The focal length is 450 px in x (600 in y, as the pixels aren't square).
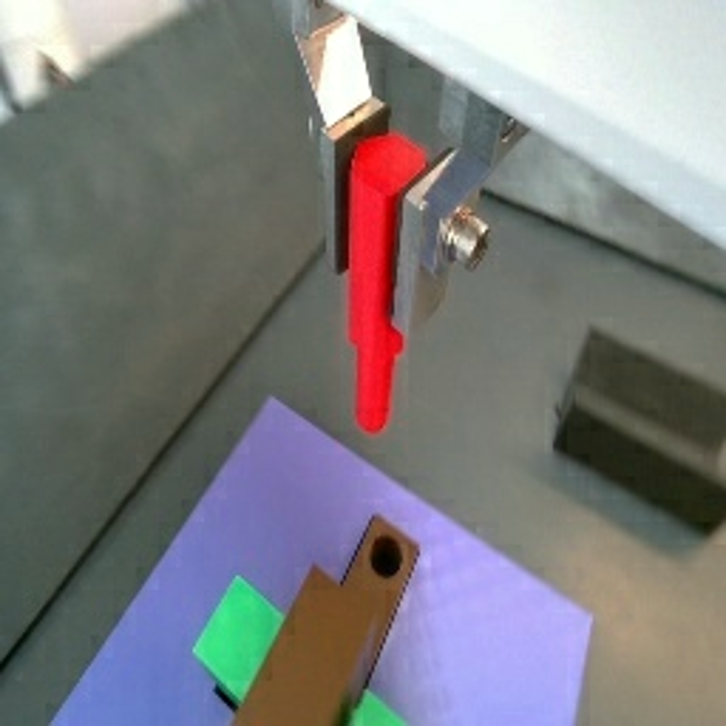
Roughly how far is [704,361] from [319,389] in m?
0.365

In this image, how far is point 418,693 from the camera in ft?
0.759

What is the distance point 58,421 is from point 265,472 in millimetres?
155

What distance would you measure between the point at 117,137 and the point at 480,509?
36.3cm

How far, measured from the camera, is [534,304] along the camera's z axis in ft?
1.488

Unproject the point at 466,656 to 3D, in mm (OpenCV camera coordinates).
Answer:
(61, 119, 241)

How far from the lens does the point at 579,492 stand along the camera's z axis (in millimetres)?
349

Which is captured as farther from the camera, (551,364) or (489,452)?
(551,364)

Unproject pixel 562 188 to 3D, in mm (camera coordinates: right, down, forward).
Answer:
(241, -154, 511)

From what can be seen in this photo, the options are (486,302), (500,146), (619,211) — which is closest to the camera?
(500,146)

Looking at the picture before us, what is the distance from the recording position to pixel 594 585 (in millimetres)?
313

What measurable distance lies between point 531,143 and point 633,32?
1.700ft

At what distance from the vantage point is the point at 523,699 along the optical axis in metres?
0.231

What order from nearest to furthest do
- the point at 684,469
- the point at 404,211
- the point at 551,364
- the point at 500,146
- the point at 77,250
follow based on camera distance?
the point at 500,146 < the point at 404,211 < the point at 684,469 < the point at 77,250 < the point at 551,364

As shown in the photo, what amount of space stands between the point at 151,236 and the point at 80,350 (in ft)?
0.293

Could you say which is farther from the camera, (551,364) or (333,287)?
(333,287)

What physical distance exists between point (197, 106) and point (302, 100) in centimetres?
12.4

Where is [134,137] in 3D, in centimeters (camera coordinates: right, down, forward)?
(-18.1, -14.2, 36.3)

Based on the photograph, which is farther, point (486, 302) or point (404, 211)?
point (486, 302)

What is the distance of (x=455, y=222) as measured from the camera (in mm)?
112

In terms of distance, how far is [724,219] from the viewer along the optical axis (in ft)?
0.191

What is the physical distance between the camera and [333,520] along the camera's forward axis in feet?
0.915

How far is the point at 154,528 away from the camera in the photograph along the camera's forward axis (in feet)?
1.087
